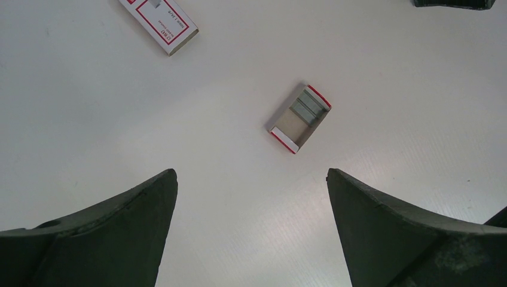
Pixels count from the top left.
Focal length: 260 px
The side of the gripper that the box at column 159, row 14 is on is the left.
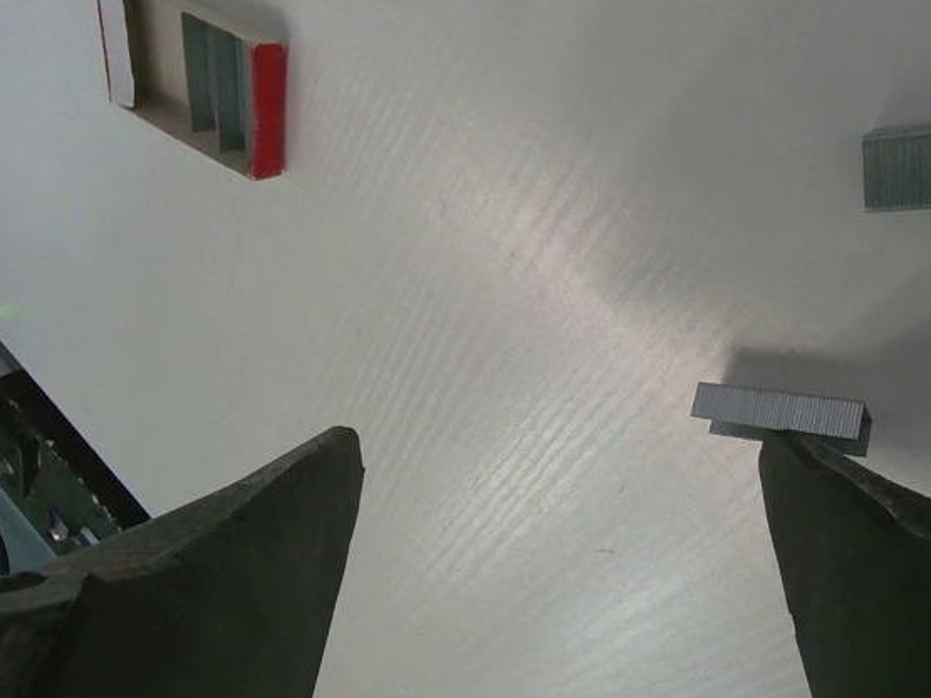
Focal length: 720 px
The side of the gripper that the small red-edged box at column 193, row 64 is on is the left.
